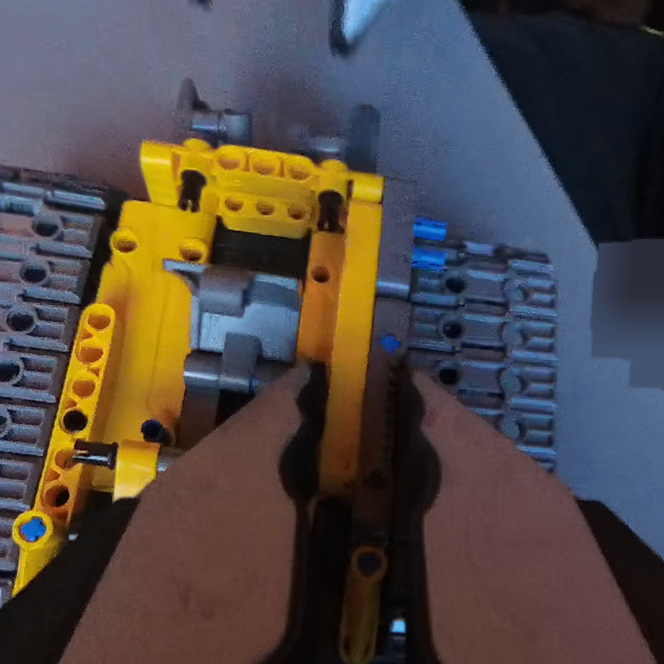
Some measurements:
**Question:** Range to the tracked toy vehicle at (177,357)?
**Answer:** Approximately 150 mm

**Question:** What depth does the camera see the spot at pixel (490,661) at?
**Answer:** Approximately 65 mm

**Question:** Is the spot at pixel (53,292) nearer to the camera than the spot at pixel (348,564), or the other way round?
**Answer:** The spot at pixel (348,564)

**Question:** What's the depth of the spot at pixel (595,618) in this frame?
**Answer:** Approximately 70 mm

